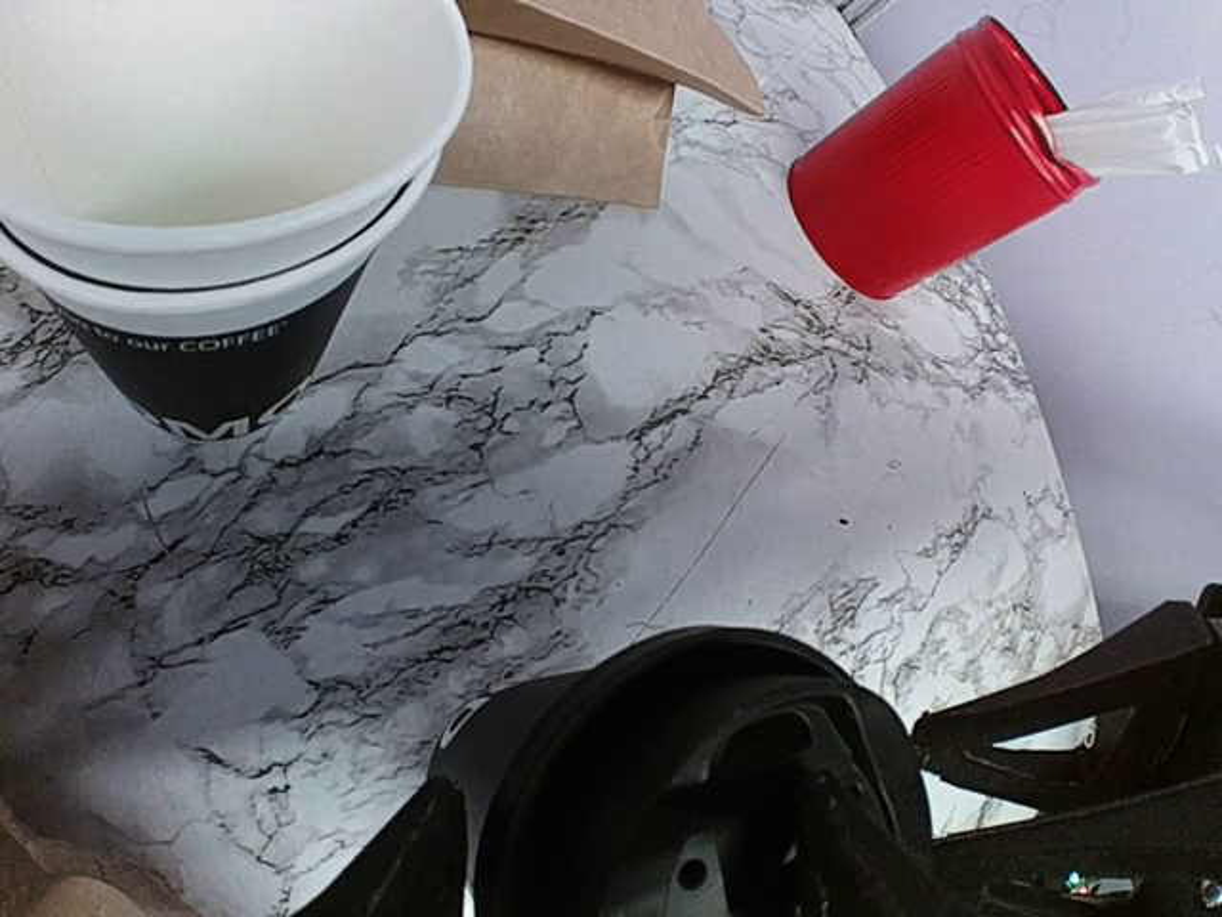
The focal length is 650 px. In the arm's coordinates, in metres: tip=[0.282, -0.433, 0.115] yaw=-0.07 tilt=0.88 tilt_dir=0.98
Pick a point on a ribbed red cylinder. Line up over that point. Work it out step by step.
Ribbed red cylinder: at (948, 163)
Going straight down, the gripper lands at: (628, 806)
Error right in the picture ~ 0.191 m
Error up in the picture ~ 0.244 m
Picture right, in the arm's axes = (cos(yaw), sin(yaw)) = (cos(-0.07), sin(-0.07)) = (0.998, -0.070)
Picture up, in the arm's axes = (-sin(yaw), cos(yaw)) = (0.070, 0.998)
Move = error right * picture right + error up * picture up = 0.191 * (0.998, -0.070) + 0.244 * (0.070, 0.998) = (0.208, 0.230) m
Goal = tip + move = (0.282, -0.433) + (0.208, 0.230) = (0.490, -0.203) m
Distance to move = sqrt(0.208**2 + 0.230**2) = 0.310 m
Lined up already (within 0.02 m)? 0.310 >= 0.02, so no
